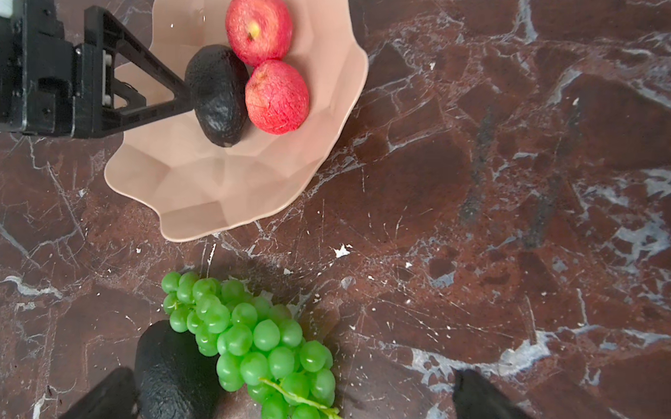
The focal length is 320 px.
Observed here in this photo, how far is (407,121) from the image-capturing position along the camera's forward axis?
0.283 metres

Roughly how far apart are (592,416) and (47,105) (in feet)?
1.148

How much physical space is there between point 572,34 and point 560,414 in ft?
0.813

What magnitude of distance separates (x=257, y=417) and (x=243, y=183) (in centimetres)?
18.2

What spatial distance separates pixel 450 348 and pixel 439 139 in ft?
0.479

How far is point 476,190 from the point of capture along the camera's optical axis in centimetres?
26.0

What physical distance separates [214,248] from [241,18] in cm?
19.3

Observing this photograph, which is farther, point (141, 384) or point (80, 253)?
point (80, 253)

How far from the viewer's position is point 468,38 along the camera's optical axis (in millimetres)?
286

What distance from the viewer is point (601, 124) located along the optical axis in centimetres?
25.1

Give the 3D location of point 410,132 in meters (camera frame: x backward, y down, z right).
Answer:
(-0.281, -0.060, 0.061)

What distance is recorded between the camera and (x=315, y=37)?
294 millimetres

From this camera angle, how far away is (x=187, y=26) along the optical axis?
12.25 inches

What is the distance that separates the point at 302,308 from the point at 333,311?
0.087 feet

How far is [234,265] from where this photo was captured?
11.55 inches

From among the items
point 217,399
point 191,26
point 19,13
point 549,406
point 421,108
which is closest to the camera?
point 19,13

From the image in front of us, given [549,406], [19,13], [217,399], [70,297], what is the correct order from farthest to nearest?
[70,297]
[217,399]
[549,406]
[19,13]

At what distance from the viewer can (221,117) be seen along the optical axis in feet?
0.900

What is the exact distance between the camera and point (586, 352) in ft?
0.742

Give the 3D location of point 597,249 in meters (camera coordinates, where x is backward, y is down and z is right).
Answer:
(-0.236, 0.023, 0.167)

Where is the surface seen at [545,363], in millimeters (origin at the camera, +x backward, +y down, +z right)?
(-229, 90, 131)

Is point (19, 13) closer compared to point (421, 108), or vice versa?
point (19, 13)

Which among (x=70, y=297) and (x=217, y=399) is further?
(x=70, y=297)
